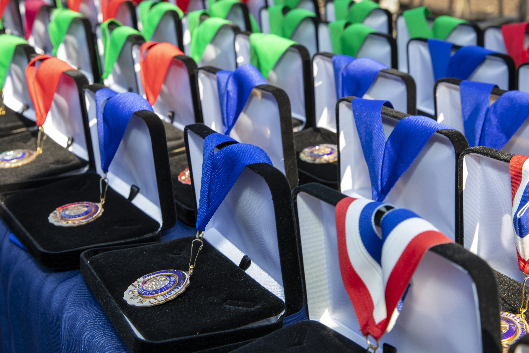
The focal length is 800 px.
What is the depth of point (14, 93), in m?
1.104
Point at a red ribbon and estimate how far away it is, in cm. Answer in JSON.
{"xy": [44, 83], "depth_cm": 87.4}
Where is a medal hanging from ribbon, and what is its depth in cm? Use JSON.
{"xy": [207, 206], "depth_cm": 62.2}
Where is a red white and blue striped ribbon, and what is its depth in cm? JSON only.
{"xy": [380, 259], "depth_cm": 48.6}
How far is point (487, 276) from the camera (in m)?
0.439
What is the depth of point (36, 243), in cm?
69.2
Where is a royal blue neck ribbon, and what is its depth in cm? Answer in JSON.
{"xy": [392, 149], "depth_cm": 63.9}
